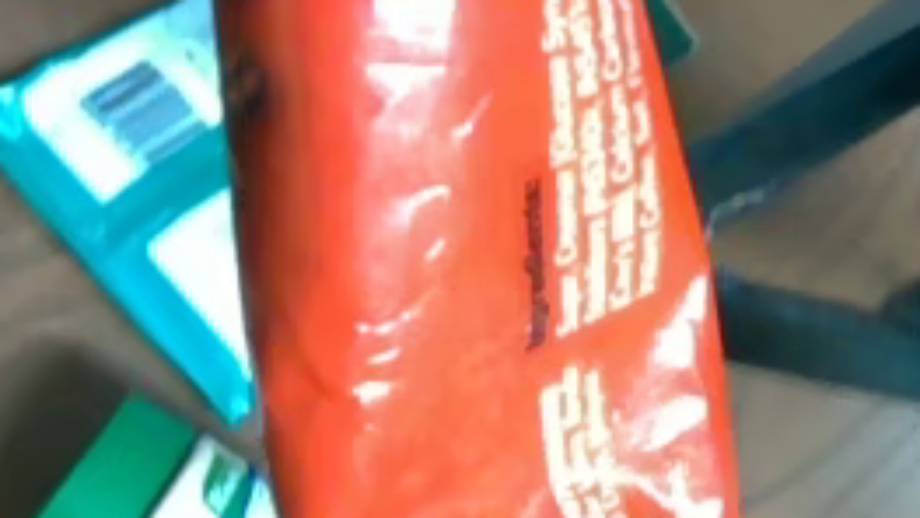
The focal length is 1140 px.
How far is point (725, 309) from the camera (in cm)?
13.8
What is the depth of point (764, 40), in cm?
60.1
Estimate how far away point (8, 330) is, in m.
0.374
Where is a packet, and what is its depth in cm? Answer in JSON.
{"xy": [480, 306], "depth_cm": 5.8}
